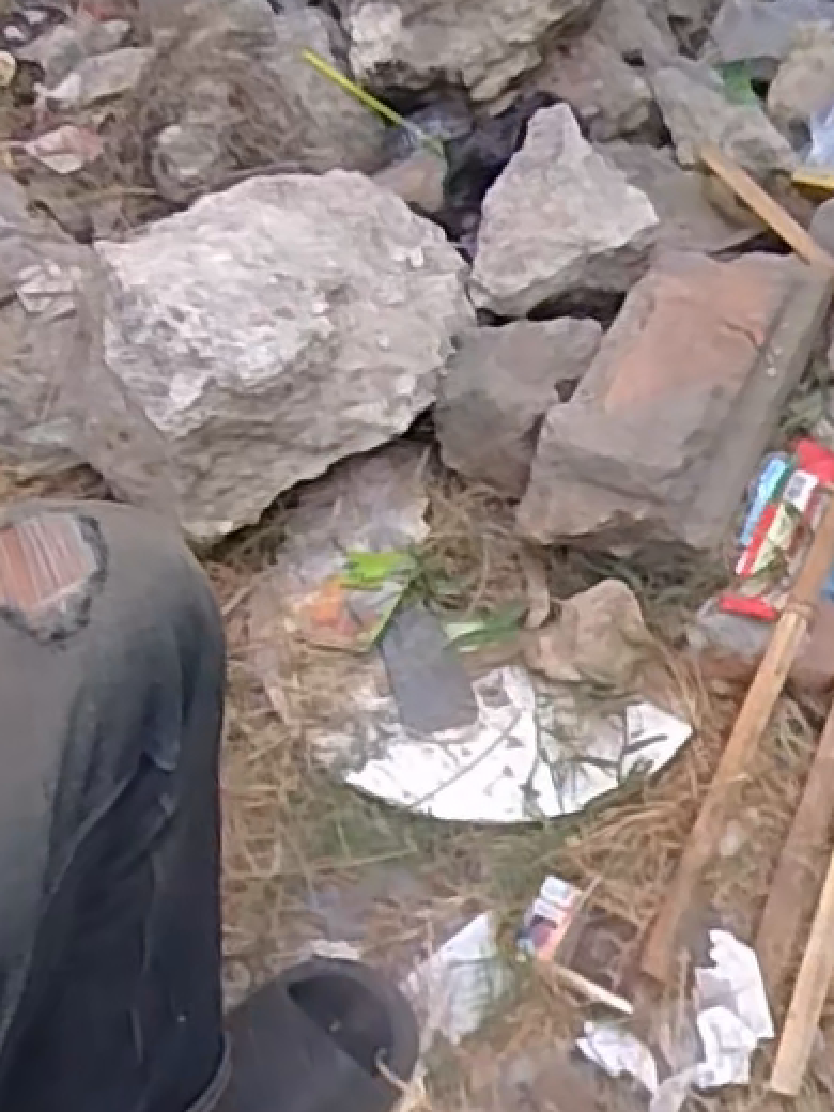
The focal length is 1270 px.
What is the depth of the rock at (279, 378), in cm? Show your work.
Endpoints: (99, 316), (475, 316)
True size ≈ 30.8 cm
Size in pixels = 475 − 99 = 376 px
Distance = focal length × true size ÷ size in pixels = 1270 × 30.8 ÷ 376 = 104.0 cm
